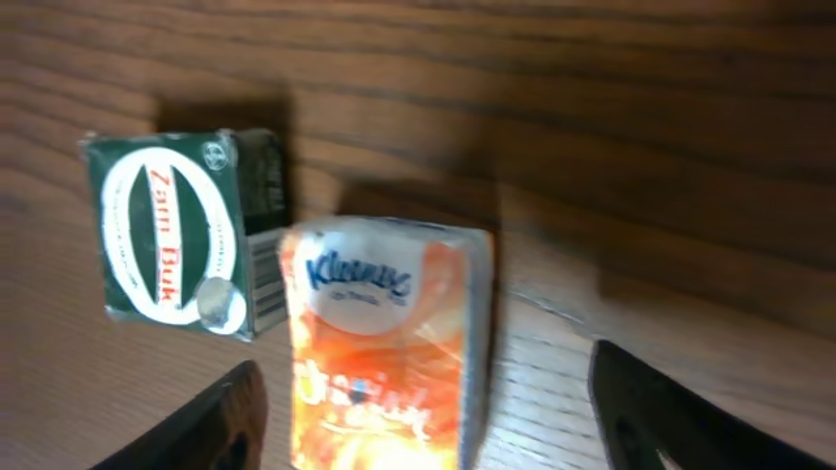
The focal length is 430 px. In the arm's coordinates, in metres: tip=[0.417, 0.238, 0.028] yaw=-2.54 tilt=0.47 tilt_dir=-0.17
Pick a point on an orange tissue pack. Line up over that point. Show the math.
Orange tissue pack: at (391, 341)
Where the gripper would land: (423, 376)
Offset right in the picture ≈ -0.008 m
Offset up in the picture ≈ 0.008 m
Picture right, in the arm's axes = (cos(yaw), sin(yaw)) = (cos(-2.54), sin(-2.54)) = (-0.824, -0.566)
Picture up, in the arm's axes = (-sin(yaw), cos(yaw)) = (0.566, -0.824)
Move = offset right × picture right + offset up × picture up = -0.008 × (-0.824, -0.566) + 0.008 × (0.566, -0.824) = (0.011, -0.002) m
Target = tip + move = (0.417, 0.238) + (0.011, -0.002) = (0.428, 0.236) m
Length of the move = √(0.011² + (-0.002)²) = 0.011 m
Lined up already (within 0.02 m)? 0.011 < 0.02, so yes
